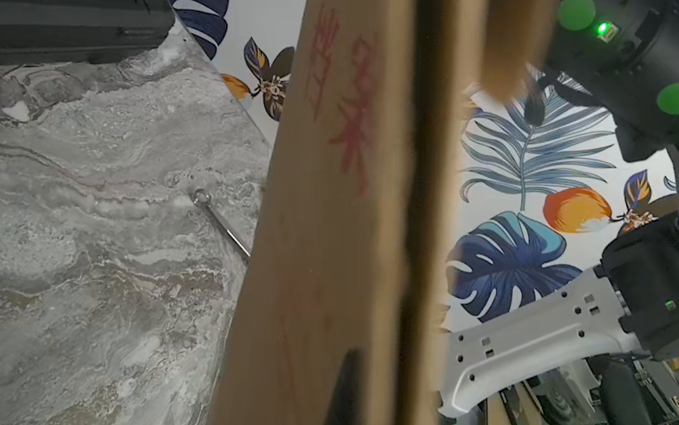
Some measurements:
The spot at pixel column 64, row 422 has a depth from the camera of 41 cm.
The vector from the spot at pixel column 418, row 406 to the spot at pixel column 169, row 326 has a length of 46 cm.
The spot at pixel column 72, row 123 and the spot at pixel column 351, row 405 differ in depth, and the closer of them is the spot at pixel column 351, row 405.
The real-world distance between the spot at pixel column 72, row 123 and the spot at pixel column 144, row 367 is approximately 22 cm.
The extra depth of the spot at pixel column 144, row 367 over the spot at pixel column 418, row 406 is 39 cm.
